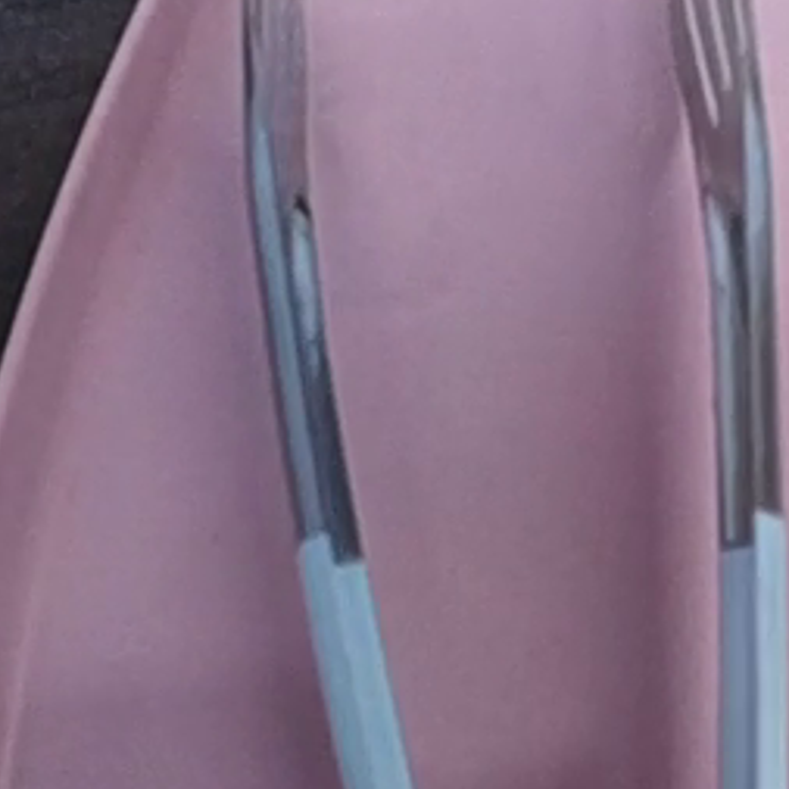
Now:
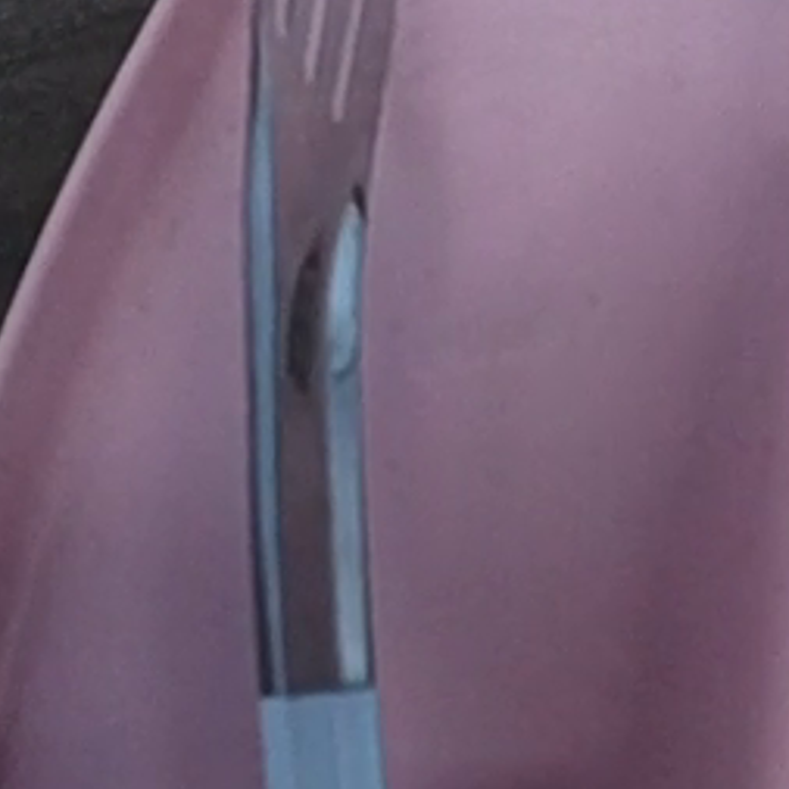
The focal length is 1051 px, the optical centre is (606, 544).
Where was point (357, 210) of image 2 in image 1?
[300, 207]
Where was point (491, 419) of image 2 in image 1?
[424, 357]
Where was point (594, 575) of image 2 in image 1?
[519, 465]
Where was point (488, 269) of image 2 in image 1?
[407, 246]
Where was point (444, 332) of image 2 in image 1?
[378, 296]
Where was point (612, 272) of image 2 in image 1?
[505, 240]
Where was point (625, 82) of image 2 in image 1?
[497, 98]
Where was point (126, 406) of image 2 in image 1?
[116, 380]
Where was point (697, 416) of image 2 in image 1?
[583, 340]
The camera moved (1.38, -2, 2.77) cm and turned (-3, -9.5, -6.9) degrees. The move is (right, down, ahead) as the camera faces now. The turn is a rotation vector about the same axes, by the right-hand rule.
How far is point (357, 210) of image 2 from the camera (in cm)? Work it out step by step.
Same point in image 1: (300, 207)
Lens distortion: too large to triangulate
Depth by eye ≈ 11.1 cm
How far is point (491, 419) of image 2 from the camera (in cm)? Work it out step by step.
Same point in image 1: (424, 357)
Lens distortion: small
With the camera's turn undone = (424, 357) rotated by (3, 9.5, 6.9) degrees = (626, 292)
Shift in x = 626 - 491 = 135 px
Pixels from centre = 626 - 606 = 20 px
Depth = (focal length × move right - pixels from centre × move ahead) / shift = (1051 × 1.38 - 20 × 2.77) / 135 = (1450.38 - 55.4) / 135 = 1394.98 / 135 = 10.3 cm
